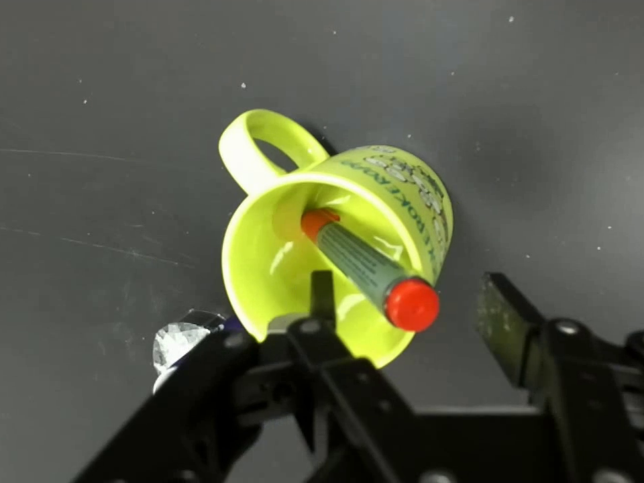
Check whether the spot at (106, 99) lies at a greater depth than the marker at (362, 261). Return a boolean.
True
Estimate the camera's range to the spot at (189, 365). (Unit: millimetres)
106
Report the depth value at the spot at (45, 399). (Unit: millimetres)
443
Camera-wise, the spot at (605, 115) or the spot at (416, 406), which is closer?
spot at (605, 115)
the camera and the spot at (223, 312) more than 200 millimetres apart? Return a boolean.
True
how far away is the spot at (343, 116) from the camera in this shot
(Unit: millimetres)
266
In three-dimensional space, how far apart are the marker at (362, 261) and the spot at (45, 399), in millimetres?
392
